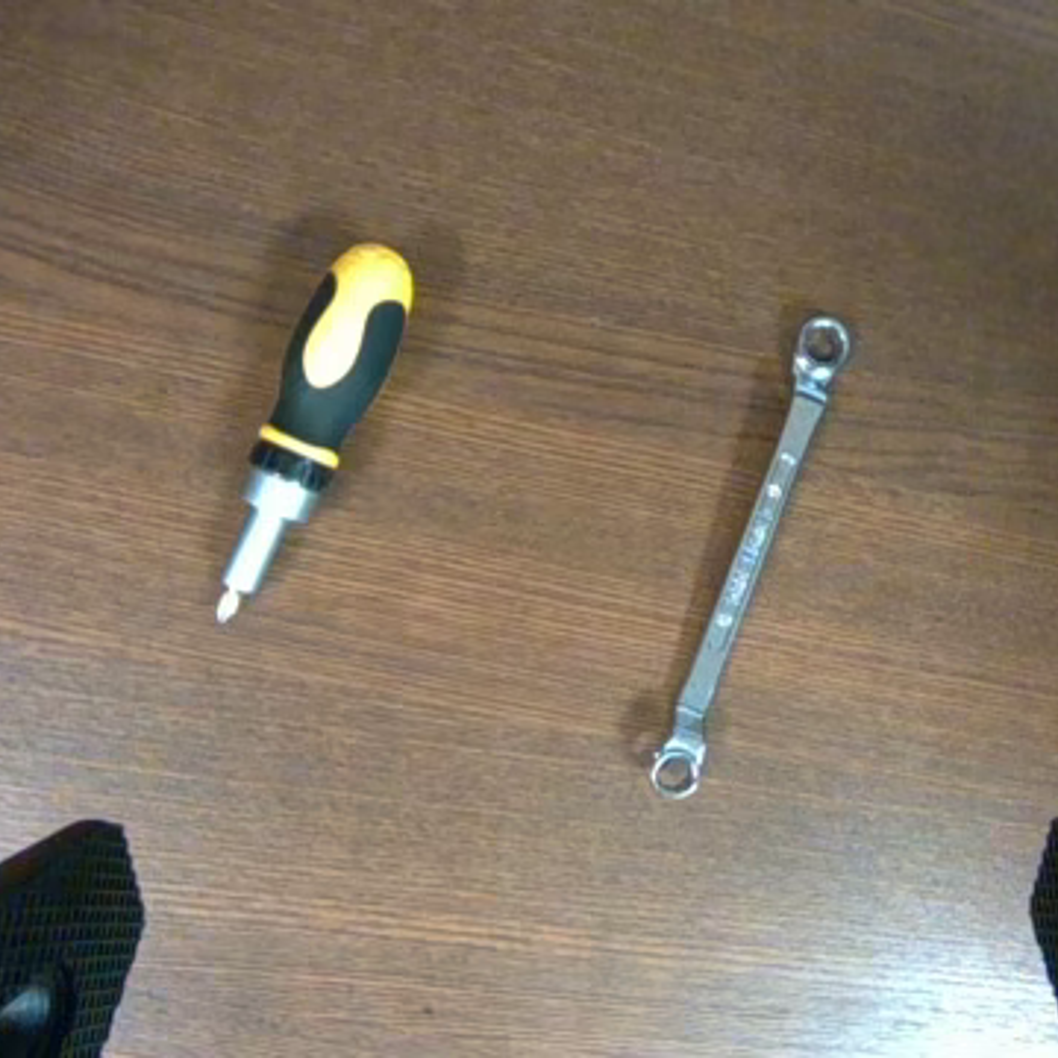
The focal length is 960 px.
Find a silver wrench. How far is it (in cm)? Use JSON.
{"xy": [747, 559], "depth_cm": 31.0}
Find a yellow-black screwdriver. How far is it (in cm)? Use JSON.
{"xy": [324, 412], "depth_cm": 27.6}
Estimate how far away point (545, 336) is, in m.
0.314
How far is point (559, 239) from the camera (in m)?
0.318
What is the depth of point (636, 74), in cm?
32.6
